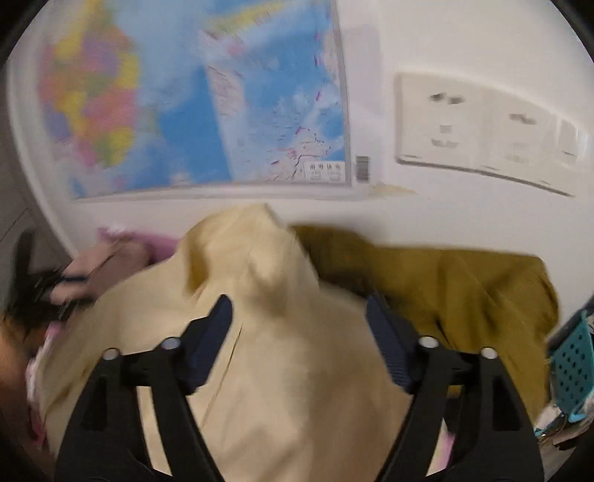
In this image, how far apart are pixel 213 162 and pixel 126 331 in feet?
0.848

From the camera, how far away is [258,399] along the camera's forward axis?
16.4cm

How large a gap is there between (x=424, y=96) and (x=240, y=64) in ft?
0.536

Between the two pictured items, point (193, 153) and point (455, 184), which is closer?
point (455, 184)

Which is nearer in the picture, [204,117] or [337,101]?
[337,101]

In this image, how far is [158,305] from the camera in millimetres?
267

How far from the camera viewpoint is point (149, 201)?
331 millimetres

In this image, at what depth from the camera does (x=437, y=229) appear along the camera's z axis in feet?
0.685

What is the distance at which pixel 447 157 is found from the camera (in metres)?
0.159

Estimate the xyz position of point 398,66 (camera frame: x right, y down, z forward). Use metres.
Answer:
(0.081, -0.138, 0.125)

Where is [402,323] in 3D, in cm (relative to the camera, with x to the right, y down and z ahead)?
(4.3, 3.2, 8.0)

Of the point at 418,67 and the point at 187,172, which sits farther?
the point at 187,172

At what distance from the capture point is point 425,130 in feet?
0.500

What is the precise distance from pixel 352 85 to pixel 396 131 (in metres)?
0.054

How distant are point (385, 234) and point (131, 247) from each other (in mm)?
461

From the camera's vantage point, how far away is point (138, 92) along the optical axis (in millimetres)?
191

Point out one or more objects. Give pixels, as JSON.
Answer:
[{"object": "olive garment", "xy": [464, 289]}, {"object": "teal basket", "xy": [572, 367]}]

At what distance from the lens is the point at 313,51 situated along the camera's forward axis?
137 millimetres
